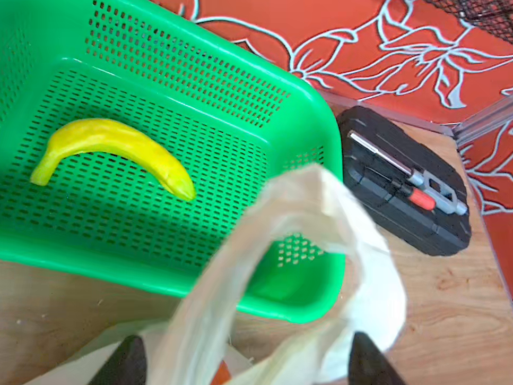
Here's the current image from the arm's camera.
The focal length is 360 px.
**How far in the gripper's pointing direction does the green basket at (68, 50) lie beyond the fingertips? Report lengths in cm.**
34.7cm

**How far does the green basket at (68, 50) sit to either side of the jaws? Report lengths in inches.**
left 7.6in

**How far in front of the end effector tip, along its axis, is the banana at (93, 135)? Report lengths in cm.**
26.6cm

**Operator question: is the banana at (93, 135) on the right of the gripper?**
nope

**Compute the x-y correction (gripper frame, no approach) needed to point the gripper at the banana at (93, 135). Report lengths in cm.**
left 14.8cm / down 6.2cm

